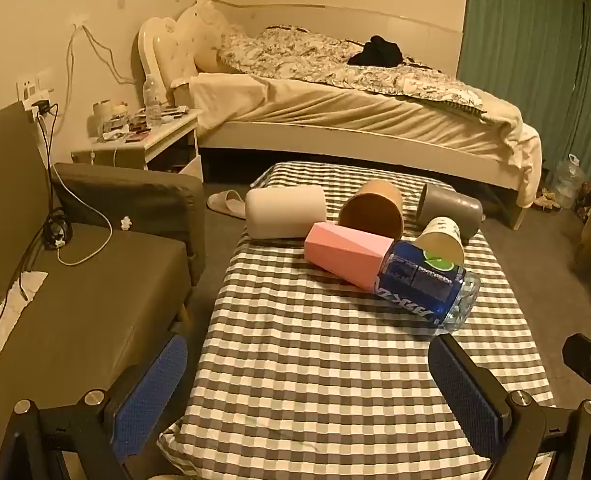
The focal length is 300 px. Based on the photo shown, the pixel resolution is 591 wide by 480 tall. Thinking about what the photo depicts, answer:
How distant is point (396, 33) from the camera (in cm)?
205.7

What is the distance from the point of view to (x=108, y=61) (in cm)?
91.4

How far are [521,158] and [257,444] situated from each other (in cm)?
162.6

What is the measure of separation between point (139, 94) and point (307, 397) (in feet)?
5.03

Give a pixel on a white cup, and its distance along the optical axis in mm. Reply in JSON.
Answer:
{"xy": [285, 212], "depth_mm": 370}

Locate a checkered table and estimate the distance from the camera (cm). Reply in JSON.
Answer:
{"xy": [318, 379], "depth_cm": 24.8}

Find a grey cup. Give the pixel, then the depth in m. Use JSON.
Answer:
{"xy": [451, 207], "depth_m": 0.401}

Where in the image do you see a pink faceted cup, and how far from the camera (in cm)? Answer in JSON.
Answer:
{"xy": [347, 255], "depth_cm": 32.0}

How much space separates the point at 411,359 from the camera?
0.871ft

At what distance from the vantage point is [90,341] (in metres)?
0.46

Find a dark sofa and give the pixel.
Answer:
(53, 307)

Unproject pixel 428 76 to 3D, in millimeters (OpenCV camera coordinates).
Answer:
(795, -1010, 1474)

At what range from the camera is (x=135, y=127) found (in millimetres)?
961

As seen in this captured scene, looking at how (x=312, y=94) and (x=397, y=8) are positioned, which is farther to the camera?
(x=397, y=8)

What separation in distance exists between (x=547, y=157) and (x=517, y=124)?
2.18m

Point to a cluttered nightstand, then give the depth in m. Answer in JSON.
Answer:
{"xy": [144, 134], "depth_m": 0.908}

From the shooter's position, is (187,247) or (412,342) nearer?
(412,342)

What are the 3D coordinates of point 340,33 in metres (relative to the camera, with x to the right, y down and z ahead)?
(0.382, -1.850, 2.154)

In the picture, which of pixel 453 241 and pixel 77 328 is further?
pixel 77 328

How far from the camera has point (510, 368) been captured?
9.63 inches

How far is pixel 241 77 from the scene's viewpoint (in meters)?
1.26

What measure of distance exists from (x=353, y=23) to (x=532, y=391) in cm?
280.6

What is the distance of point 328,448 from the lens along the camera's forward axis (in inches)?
7.73
